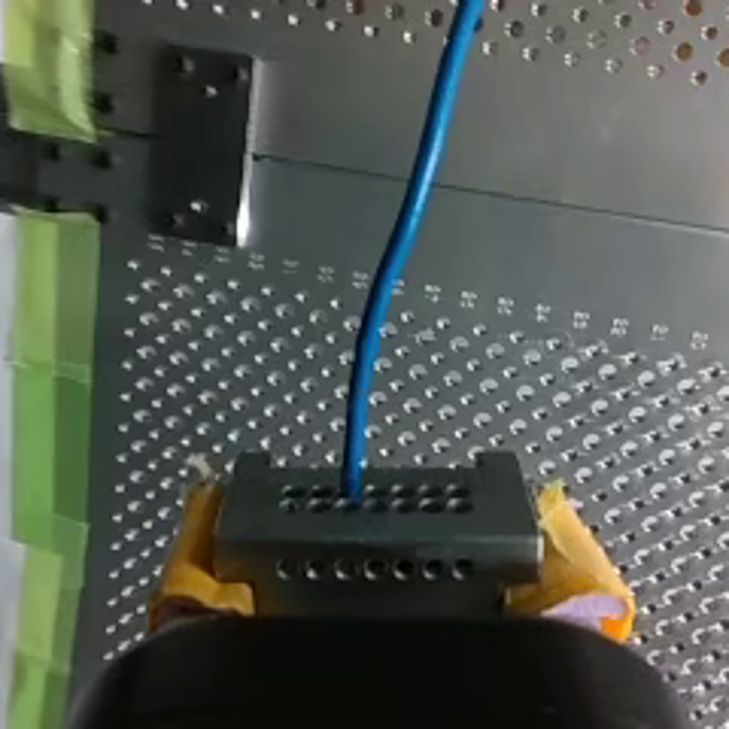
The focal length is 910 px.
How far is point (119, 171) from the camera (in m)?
0.509
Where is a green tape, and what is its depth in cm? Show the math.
Pixel: (34, 92)
Opposite edges: (4, 71), (89, 71)
Apparent size = 89 − 4 = 85 px
Real size ≈ 4.7 cm
Depth = focal length × real size / apparent size = 910 × 4.7 / 85 = 50.3 cm
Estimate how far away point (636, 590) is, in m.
0.521
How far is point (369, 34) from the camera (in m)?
0.462
